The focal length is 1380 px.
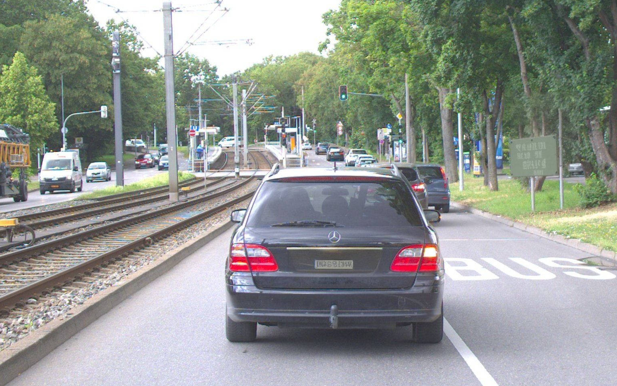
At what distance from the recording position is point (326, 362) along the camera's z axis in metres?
10.5

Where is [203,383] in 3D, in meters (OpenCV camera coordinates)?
(-0.73, 1.32, 9.63)

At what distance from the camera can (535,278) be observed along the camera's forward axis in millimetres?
18279

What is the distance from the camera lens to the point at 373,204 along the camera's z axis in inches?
409

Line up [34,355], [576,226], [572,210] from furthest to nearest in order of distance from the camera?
[572,210] → [576,226] → [34,355]

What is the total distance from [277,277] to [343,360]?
91 cm

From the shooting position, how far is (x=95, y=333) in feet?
40.0

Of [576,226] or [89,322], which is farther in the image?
[576,226]

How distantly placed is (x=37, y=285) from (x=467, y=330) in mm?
6651

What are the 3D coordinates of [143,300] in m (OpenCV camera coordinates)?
(-1.79, 1.16, 15.07)

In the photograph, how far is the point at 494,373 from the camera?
9960mm

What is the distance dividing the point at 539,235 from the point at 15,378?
2004 centimetres

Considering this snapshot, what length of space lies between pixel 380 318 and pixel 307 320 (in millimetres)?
550

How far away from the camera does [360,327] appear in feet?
33.1

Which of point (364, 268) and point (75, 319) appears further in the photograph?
point (75, 319)

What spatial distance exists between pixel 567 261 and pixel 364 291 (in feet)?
38.3

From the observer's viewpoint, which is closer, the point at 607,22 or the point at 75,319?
the point at 75,319

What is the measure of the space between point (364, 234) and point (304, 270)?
52 cm

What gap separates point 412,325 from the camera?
1018 cm

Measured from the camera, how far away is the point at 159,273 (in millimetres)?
17153

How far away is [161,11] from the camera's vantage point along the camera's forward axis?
5191 centimetres

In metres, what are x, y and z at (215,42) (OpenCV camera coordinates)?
(-3.48, -5.56, 51.57)

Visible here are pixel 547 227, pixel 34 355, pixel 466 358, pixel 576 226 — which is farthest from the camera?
pixel 547 227
